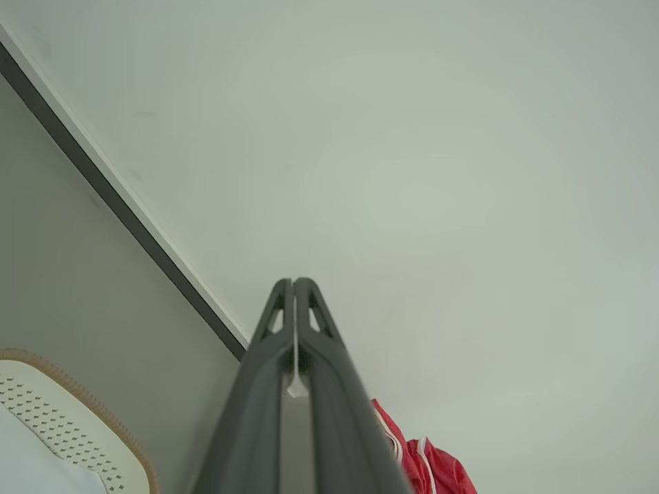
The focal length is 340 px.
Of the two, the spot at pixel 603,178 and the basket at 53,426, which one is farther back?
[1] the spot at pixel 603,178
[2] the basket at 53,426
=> [1]
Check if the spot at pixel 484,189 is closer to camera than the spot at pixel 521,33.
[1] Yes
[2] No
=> [2]
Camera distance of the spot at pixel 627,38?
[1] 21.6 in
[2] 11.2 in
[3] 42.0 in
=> [1]
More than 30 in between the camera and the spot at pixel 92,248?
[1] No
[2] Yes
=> [1]
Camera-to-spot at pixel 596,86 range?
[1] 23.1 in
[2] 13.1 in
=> [1]
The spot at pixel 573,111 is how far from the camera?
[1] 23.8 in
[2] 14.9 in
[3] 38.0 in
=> [1]
